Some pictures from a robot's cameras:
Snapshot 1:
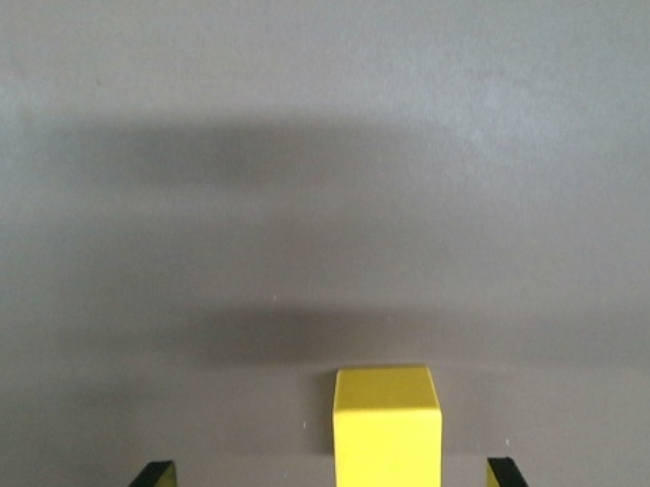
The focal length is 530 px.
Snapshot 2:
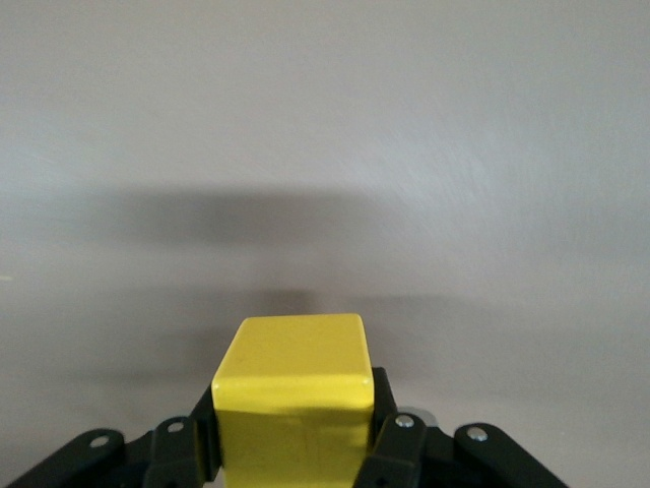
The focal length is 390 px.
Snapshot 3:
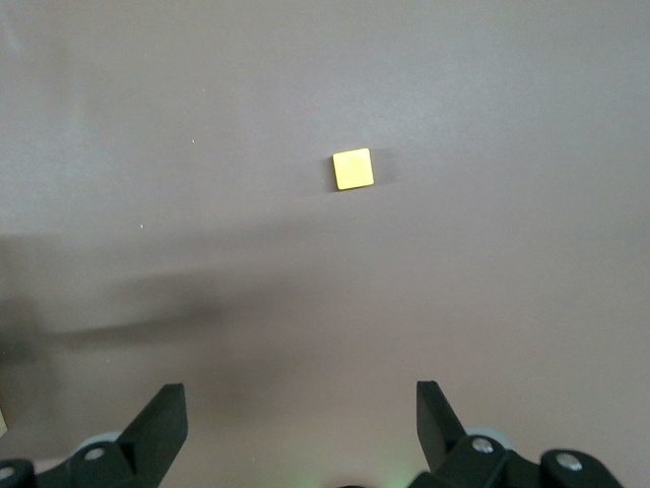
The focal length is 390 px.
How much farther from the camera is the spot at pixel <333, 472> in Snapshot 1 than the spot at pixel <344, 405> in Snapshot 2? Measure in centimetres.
16.9

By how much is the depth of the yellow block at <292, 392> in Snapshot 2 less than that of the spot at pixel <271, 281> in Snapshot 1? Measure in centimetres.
14.9

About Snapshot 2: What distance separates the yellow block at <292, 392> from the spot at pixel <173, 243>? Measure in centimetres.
13.5

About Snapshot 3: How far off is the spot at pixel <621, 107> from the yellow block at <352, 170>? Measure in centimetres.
40.6

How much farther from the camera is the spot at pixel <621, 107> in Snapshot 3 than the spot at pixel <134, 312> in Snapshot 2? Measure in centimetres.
33.5

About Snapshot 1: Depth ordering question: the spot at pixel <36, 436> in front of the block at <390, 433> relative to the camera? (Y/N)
N

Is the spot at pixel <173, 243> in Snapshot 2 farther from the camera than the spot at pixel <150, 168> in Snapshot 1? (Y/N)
N

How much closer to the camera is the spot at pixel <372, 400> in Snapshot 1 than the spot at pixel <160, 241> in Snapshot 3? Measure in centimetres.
36.7

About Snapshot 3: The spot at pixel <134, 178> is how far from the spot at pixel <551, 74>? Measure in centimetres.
62.9

